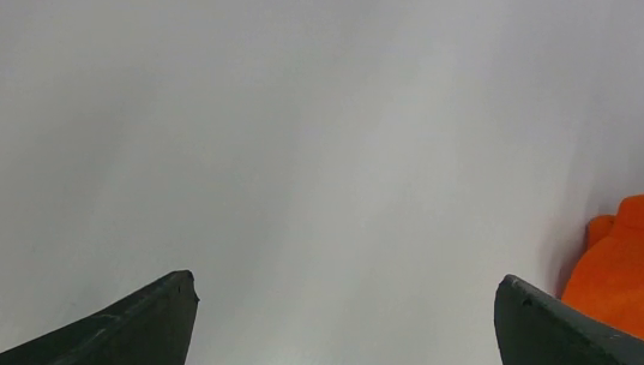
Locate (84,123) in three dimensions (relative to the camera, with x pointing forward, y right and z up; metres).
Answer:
(0.330, -0.148, 0.036)

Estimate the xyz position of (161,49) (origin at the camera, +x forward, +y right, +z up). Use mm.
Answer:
(361, -108, 89)

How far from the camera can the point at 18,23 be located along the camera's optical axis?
32.8 cm

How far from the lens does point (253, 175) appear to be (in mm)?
368

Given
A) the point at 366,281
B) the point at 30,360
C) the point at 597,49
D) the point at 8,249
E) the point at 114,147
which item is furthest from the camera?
the point at 597,49

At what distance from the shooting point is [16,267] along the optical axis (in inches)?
11.67

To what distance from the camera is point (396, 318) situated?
39.1 cm

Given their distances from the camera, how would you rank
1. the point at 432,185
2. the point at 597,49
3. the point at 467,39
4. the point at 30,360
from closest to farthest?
the point at 30,360, the point at 432,185, the point at 467,39, the point at 597,49

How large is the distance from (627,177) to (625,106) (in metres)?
0.083

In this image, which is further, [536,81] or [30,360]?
[536,81]

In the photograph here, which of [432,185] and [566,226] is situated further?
[566,226]

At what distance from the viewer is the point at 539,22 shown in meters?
0.535

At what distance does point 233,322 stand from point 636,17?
0.588 meters

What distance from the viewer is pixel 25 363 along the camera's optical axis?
0.084m

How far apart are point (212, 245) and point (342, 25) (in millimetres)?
208

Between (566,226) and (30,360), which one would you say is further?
(566,226)

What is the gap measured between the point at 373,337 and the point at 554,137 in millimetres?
282

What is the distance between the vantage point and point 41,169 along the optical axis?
31.4 cm

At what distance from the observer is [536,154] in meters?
0.493

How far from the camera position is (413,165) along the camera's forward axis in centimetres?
42.9

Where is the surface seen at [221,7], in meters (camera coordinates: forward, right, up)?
(0.387, -0.073, 0.126)

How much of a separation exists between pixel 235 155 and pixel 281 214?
5.2 centimetres

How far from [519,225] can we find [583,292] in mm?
82
